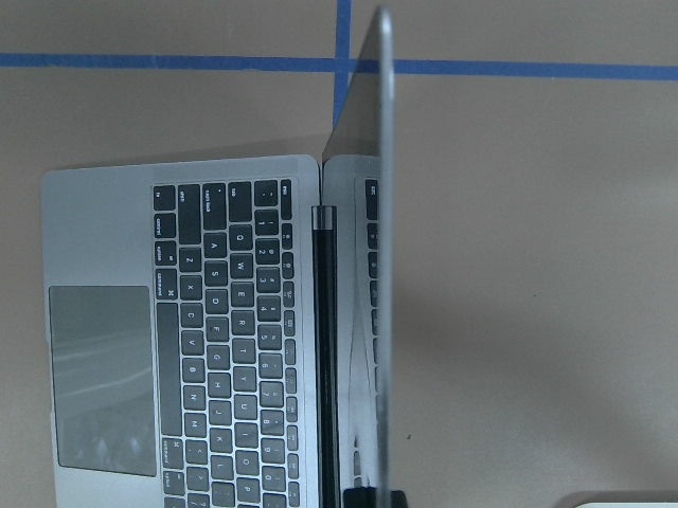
**Question:** If you measured straight from pixel (283, 300) to pixel (64, 222) with a ruler, what would you get (inches)? No need to be exact. Tell me briefly.
**Answer:** The distance separating pixel (283, 300) and pixel (64, 222) is roughly 7 inches.

**Question:** From where this photo was taken, how far away is pixel (427, 58) (inches)? No need to be exact. Tell me briefly.
**Answer:** The camera sees pixel (427, 58) at a depth of 14 inches.

**Question:** In the actual world, pixel (671, 399) is how far from pixel (427, 58) (inches)? No need to be exact. Tell me briefly.
**Answer:** The vector from pixel (671, 399) to pixel (427, 58) has a length of 12 inches.

**Question:** From the camera, how far is pixel (588, 25) (inches)? No need to be exact. Tell me briefly.
**Answer:** From the lens, pixel (588, 25) is about 13 inches away.

**Question:** Looking at this photo, what's the depth of pixel (200, 163) (inches)? No need to be exact. Tell me briefly.
**Answer:** In this image, the depth of pixel (200, 163) is roughly 14 inches.

**Question:** depth of pixel (283, 300)
In inches, please. No need to be exact. Tell me briefly.
**Answer:** The distance between the lens and pixel (283, 300) is 14 inches.

**Question:** Is pixel (671, 399) less than 30 inches out from the lens? (Y/N)
**Answer:** Y.

**Question:** how far is it pixel (588, 25) to pixel (21, 384)
In inches, please. No need to be exact. Tell me briefly.
**Answer:** The estimated distance from pixel (21, 384) to pixel (588, 25) is 19 inches.

